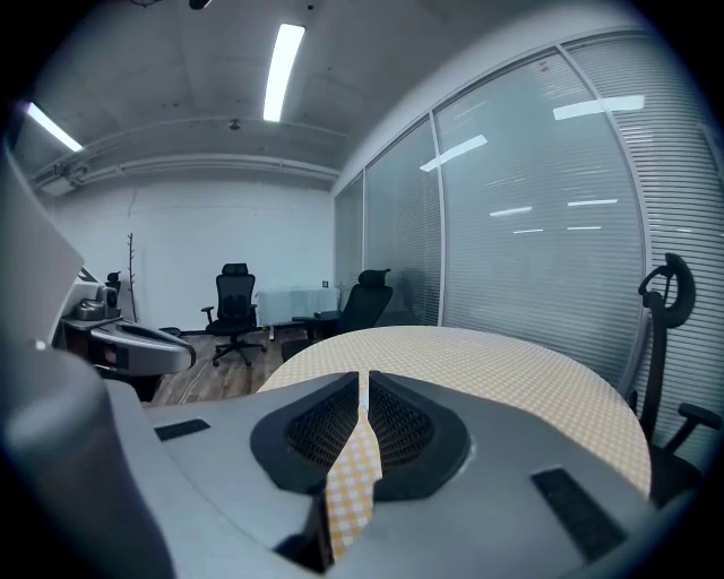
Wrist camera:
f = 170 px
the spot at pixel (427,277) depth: 4 ft
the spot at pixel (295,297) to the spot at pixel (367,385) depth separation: 7 ft
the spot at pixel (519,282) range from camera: 2 ft
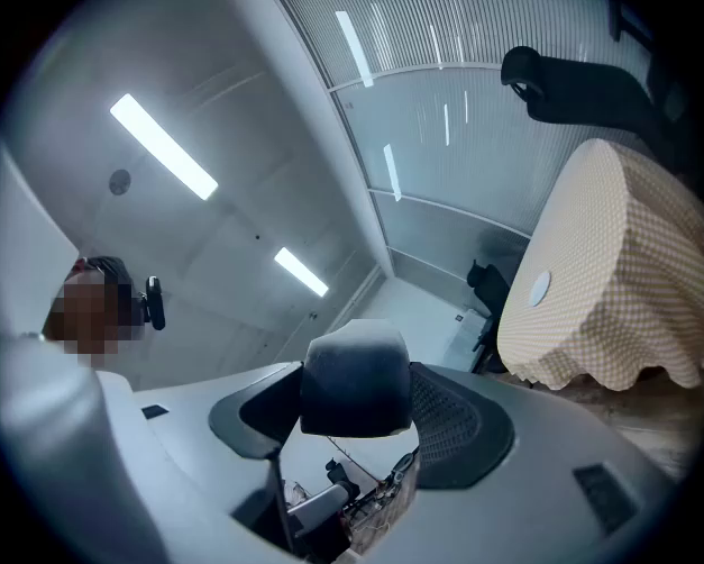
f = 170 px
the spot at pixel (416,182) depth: 4 ft
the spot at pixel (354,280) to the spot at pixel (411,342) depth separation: 3 ft
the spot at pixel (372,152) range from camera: 4 ft
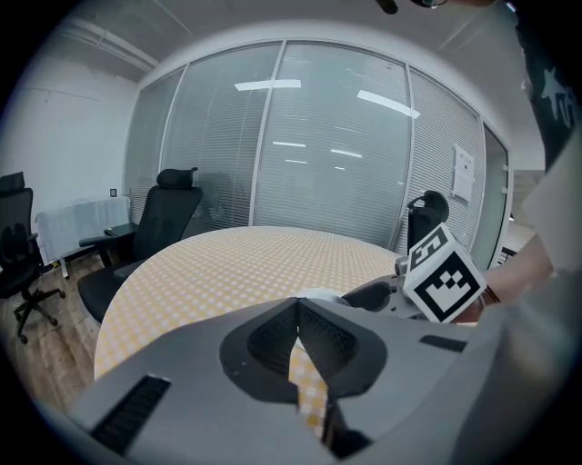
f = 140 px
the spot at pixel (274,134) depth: 3 ft
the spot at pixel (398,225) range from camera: 3 ft
